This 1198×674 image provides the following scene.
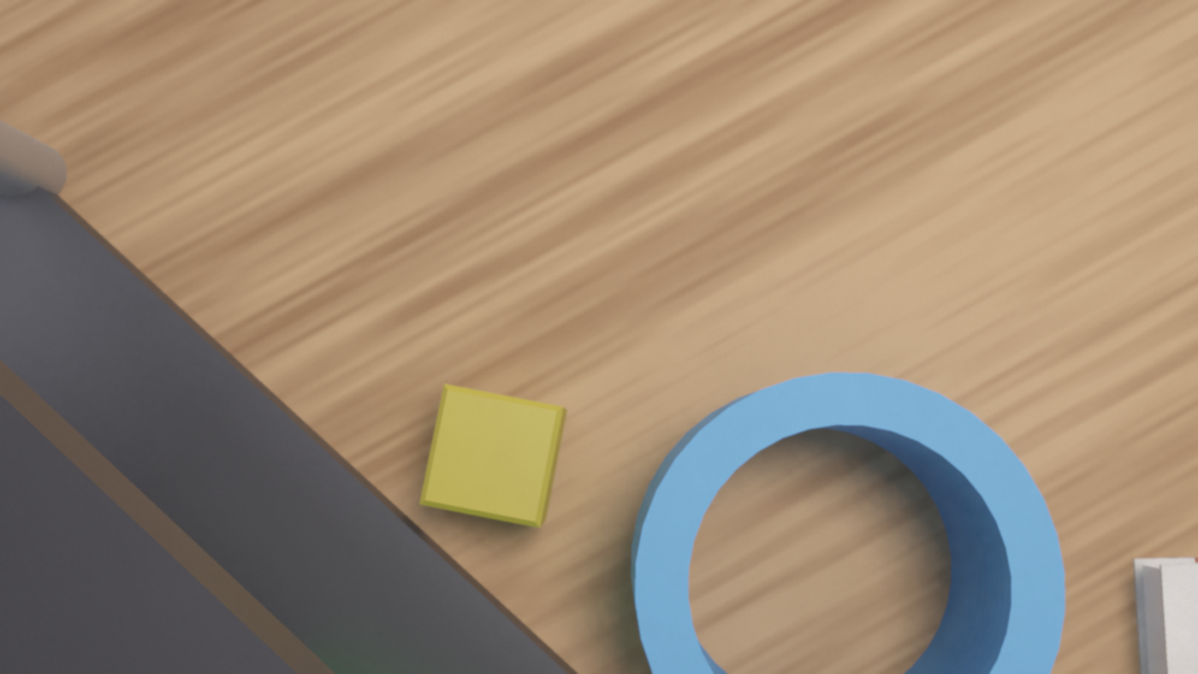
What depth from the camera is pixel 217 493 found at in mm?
311

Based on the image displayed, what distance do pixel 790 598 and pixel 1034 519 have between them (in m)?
0.074

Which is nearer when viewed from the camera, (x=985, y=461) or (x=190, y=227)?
(x=985, y=461)

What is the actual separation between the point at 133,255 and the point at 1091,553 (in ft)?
0.922

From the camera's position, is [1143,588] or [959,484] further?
[1143,588]

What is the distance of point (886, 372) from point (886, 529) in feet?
0.142

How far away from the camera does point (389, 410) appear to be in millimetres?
324

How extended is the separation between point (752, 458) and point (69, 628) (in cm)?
19.9

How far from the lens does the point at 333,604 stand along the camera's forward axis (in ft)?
1.010

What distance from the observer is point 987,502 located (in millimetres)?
273

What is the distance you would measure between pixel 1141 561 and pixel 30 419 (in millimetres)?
281

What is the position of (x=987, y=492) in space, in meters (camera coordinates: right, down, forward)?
(0.092, 0.037, 0.273)

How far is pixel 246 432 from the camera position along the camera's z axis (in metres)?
0.312

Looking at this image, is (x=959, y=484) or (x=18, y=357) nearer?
(x=959, y=484)

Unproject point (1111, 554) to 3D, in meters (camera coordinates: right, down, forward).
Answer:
(0.141, 0.060, 0.319)

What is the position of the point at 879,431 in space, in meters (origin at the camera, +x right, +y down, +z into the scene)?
(0.070, 0.024, 0.288)

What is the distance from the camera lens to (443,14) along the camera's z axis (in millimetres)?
335

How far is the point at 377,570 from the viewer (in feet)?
1.012

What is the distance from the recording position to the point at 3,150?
297 millimetres

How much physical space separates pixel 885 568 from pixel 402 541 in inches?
5.21

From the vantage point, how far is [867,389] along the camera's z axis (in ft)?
0.905
